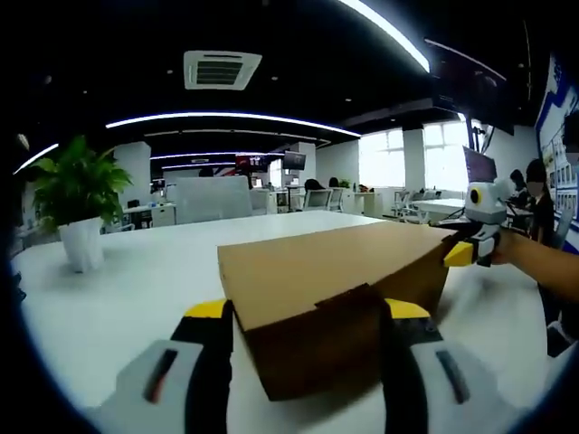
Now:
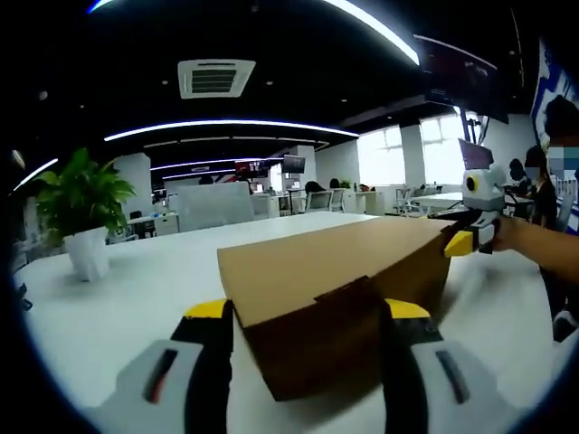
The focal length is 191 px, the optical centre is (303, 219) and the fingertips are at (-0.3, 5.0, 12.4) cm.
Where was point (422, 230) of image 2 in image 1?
[422, 237]
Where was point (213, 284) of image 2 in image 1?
[213, 281]
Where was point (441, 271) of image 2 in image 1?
[439, 280]
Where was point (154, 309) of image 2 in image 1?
[150, 304]
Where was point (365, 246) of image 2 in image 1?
[365, 251]
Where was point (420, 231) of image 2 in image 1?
[420, 238]
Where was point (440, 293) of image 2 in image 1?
[436, 301]
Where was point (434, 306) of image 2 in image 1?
[432, 310]
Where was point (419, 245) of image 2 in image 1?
[420, 254]
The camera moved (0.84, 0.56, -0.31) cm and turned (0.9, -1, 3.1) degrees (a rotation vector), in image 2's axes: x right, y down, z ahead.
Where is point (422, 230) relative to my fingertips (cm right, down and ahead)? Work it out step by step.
In image 1: (422, 237)
Lens distortion: too large to triangulate
Depth ~ 20.8 cm
Right of the camera ~ 15.0 cm
Down from the camera ~ 1.3 cm
Offset = (right, down, depth) - fingertips = (15.0, 1.3, 20.8) - (-0.3, 5.0, 12.4) = (15.3, -3.7, 8.4) cm
Is that point where the fingertips would close? no
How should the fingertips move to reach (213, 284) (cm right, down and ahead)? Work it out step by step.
In image 1: (213, 281)
Lens distortion: too large to triangulate
Depth ~ 30.7 cm
Right of the camera ~ -16.4 cm
Down from the camera ~ 11.8 cm
Offset = (right, down, depth) - fingertips = (-16.4, 11.8, 30.7) - (-0.3, 5.0, 12.4) = (-16.1, 6.8, 18.3) cm
Is that point where the fingertips would close? no
